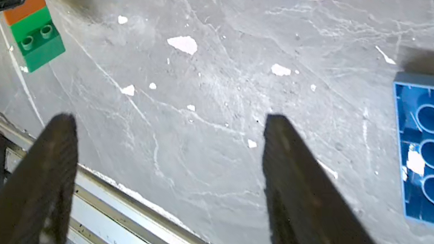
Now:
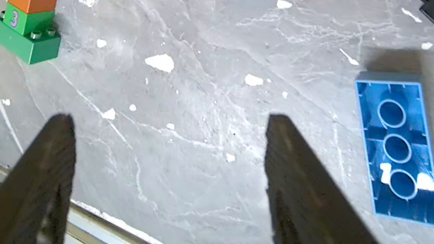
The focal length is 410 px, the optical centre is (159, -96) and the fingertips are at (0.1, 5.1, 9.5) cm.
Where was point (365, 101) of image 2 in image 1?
[402, 103]
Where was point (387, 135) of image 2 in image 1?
[423, 139]
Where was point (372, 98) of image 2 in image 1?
[410, 101]
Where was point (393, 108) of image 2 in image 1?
[433, 113]
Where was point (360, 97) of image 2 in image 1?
[397, 99]
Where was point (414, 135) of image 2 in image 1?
out of view
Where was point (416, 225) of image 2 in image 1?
out of view
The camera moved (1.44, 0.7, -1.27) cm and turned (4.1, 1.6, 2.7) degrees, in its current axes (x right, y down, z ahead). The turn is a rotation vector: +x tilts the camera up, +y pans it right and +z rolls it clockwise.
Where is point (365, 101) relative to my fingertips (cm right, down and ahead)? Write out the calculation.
Match in image 1: (402, 103)
Lens distortion: small
Corrected for the turn = (402, 103) rotated by (-4.1, -1.6, -2.7) degrees = (405, 125)
Parallax in x = 405 - 365 = 40 px
Pixels from centre = 405 - 159 = 246 px
Depth = (focal length × move right - pixels from centre × move ahead) / parallax = (410 × 1.44 - 246 × (-1.27)) / 40 = (590.4 - (-312.42)) / 40 = 902.82 / 40 = 22.6 cm
Right of the camera ≈ 11.3 cm
Down from the camera ≈ 10.1 cm
From the fingertips = (right, down, depth) - fingertips = (11.3, 10.1, 22.6) - (0.1, 5.1, 9.5) = (11.2, 5.0, 13.1) cm
Would closing now pinch that exact spot? no
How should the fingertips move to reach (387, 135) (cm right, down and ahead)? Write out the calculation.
Match in image 1: (423, 139)
Lens distortion: small
Corrected for the turn = (423, 139) rotated by (-4.1, -1.6, -2.7) degrees = (430, 162)
Parallax in x = 430 - 387 = 43 px
Pixels from centre = 430 - 159 = 271 px
Depth = (focal length × move right - pixels from centre × move ahead) / parallax = (410 × 1.44 - 271 × (-1.27)) / 43 = (590.4 - (-344.17)) / 43 = 934.57 / 43 = 21.7 cm
Right of the camera ≈ 12.0 cm
Down from the camera ≈ 11.4 cm
From the fingertips = (right, down, depth) - fingertips = (12.0, 11.4, 21.7) - (0.1, 5.1, 9.5) = (11.9, 6.3, 12.2) cm
Would closing now pinch that exact spot? no
